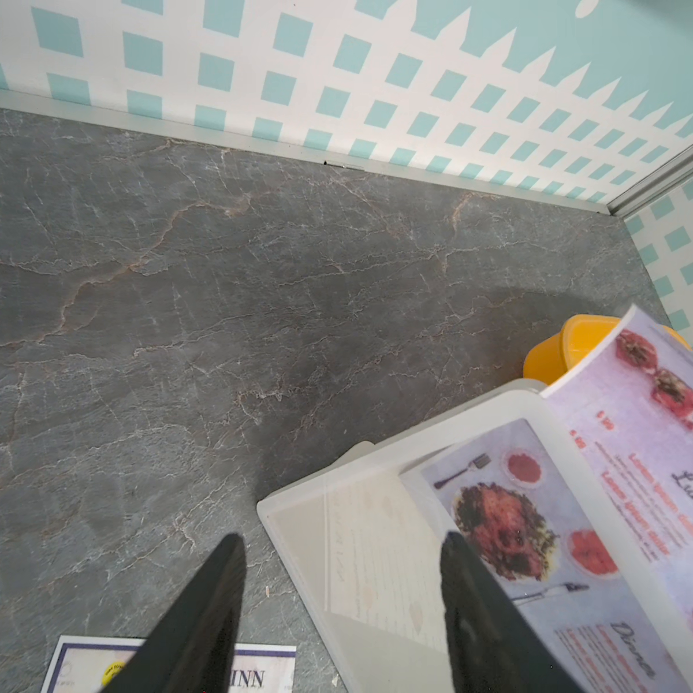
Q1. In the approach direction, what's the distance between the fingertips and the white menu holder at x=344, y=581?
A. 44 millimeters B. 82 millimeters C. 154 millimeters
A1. B

